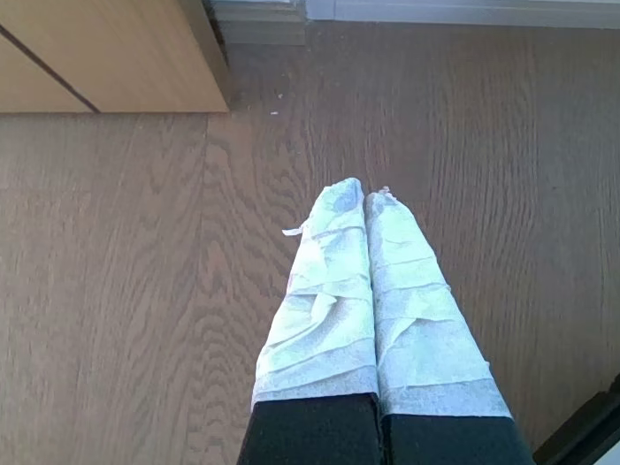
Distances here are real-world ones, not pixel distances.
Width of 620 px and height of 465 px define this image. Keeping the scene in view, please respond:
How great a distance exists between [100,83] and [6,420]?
1.274 feet

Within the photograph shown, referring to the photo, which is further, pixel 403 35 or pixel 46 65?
pixel 403 35

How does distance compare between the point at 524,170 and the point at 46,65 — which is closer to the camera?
the point at 46,65

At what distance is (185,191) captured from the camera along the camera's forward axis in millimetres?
676

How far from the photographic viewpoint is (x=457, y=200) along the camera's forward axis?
0.683m

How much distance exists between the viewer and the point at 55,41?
1.586 ft

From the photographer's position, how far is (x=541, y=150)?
2.266ft

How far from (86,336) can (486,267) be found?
1.526ft

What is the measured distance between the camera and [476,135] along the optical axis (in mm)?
693

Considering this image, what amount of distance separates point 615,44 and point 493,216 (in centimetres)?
26.5

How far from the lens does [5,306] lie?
0.653 meters

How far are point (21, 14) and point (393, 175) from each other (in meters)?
0.417

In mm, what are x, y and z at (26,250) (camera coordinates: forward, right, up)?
(659, -326, -21)

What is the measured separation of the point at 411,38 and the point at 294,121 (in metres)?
0.178

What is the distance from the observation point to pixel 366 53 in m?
0.704

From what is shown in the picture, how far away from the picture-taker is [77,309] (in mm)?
653

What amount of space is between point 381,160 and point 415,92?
9.4 cm

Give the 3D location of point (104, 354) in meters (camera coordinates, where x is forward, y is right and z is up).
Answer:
(0.648, -0.231, -0.138)

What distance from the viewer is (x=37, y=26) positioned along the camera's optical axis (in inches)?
18.05

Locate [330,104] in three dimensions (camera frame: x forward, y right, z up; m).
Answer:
(0.696, 0.025, 0.155)
